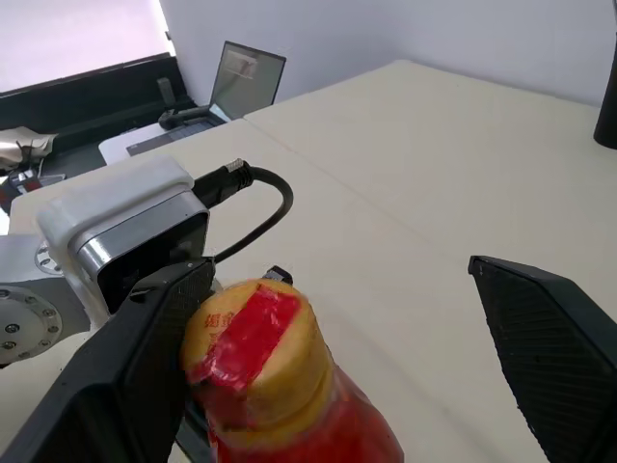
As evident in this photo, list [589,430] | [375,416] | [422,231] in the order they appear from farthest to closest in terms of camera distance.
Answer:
1. [422,231]
2. [375,416]
3. [589,430]

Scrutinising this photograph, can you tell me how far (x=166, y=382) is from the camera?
0.070m

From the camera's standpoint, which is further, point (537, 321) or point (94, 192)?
point (94, 192)

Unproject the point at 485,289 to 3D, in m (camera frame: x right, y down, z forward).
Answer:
(0.047, 0.015, 0.097)

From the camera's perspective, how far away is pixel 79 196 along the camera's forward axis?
4.33 inches

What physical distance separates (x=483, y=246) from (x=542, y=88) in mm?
407

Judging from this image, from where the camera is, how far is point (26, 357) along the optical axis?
19.4 centimetres

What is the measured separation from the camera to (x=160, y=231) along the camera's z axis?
11.4 centimetres

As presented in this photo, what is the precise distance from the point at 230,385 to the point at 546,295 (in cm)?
6.2

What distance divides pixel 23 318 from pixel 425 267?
300 millimetres

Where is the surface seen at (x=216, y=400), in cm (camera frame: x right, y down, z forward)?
(-1.7, 3.3, 7.3)

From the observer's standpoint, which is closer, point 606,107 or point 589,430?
point 589,430

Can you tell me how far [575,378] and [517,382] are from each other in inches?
0.73

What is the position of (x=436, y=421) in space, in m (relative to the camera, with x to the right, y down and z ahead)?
(0.087, 0.124, 0.247)

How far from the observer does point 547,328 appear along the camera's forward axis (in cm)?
7.2

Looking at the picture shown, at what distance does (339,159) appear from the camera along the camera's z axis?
0.521 metres

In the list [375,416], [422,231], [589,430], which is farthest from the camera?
[422,231]

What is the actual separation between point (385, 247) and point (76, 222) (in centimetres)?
30.9

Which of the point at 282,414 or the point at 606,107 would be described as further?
the point at 606,107

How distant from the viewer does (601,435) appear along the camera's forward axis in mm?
62

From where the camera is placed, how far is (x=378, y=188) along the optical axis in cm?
45.8

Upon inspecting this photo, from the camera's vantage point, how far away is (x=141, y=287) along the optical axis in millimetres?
76
